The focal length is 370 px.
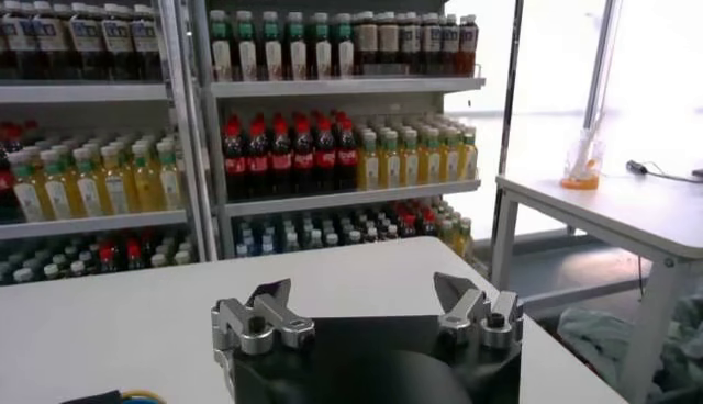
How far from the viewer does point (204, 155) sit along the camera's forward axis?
1.003 meters

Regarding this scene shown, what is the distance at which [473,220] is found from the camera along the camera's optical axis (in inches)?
80.76

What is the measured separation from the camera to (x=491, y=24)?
1713mm

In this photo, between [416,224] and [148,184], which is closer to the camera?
[148,184]

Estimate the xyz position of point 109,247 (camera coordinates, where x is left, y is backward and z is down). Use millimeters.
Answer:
(767, -1124, 128)

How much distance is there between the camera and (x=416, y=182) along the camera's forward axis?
50.20 inches

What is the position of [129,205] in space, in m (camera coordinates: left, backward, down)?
(0.667, -1.064, -0.002)

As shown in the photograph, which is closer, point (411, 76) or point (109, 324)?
point (109, 324)

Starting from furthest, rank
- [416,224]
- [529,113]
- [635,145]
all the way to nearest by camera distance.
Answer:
[635,145]
[529,113]
[416,224]

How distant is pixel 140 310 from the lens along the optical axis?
1.630 ft

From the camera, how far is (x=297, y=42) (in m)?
1.081

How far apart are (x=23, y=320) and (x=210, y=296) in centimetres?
23.4

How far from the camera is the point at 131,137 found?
114.6 centimetres

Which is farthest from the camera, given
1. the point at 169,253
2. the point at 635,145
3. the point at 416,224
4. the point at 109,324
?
the point at 635,145

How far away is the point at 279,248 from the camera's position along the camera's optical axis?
124.5 cm

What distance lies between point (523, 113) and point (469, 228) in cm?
100.0

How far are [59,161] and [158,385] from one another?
0.936 metres

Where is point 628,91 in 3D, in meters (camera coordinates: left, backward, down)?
(-1.636, -2.161, -0.688)

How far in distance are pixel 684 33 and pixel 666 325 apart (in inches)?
90.30

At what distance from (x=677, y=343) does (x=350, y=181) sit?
3.643 ft

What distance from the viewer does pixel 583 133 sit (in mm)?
1008

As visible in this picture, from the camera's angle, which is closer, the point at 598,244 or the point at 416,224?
the point at 416,224

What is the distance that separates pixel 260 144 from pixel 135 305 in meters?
0.697
